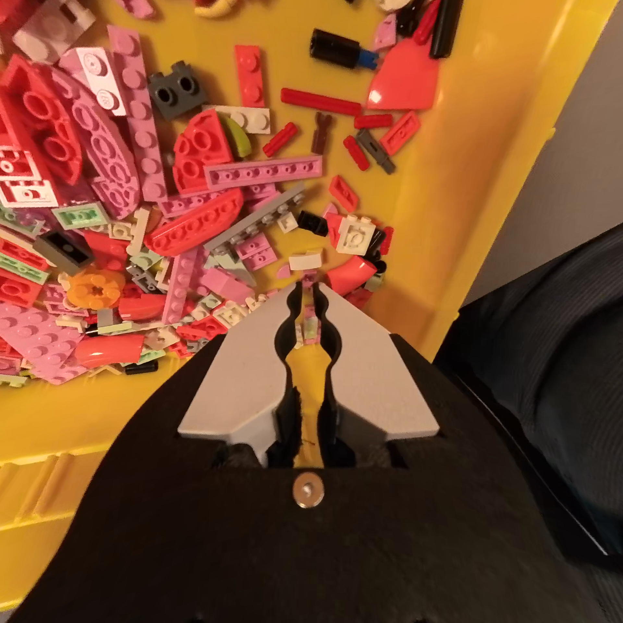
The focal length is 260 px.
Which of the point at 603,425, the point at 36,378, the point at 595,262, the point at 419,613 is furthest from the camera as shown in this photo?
the point at 595,262

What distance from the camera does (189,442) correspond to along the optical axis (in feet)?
0.203

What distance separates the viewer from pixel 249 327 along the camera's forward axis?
0.099 m

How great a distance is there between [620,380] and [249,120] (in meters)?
0.338

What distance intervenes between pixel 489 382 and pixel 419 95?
0.407m

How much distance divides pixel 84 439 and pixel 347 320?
0.477ft

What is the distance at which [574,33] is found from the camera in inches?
2.60

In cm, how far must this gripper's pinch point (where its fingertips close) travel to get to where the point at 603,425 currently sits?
29.0

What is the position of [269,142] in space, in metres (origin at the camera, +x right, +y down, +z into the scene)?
(-0.017, -0.067, 0.105)

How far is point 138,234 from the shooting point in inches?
4.31

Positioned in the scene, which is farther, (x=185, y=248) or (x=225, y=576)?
(x=185, y=248)

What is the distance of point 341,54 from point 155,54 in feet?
0.201

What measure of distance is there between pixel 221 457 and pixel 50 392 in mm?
156

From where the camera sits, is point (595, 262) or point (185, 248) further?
point (595, 262)

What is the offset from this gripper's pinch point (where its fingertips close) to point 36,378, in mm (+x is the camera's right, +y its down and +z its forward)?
(-162, 54, 1)

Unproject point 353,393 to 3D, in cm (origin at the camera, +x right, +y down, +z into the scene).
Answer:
(1.2, 2.3, 7.4)

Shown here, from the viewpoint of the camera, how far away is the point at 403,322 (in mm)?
147

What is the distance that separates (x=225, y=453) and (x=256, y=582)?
0.025m

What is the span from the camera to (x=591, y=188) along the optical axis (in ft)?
0.510

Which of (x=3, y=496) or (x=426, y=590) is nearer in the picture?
(x=426, y=590)

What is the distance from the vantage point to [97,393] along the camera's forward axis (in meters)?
0.151

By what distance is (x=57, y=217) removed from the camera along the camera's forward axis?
9.9 cm

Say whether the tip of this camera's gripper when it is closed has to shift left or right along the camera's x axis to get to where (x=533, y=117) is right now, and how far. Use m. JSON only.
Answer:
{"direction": "right", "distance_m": 0.065}

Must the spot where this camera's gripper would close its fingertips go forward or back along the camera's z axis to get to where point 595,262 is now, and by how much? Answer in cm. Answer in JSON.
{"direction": "forward", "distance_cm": 11.8}

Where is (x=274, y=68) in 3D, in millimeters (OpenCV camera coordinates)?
(-13, -86, 93)

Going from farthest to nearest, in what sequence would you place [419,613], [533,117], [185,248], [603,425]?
[603,425] > [185,248] > [533,117] > [419,613]

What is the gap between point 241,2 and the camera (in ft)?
0.268
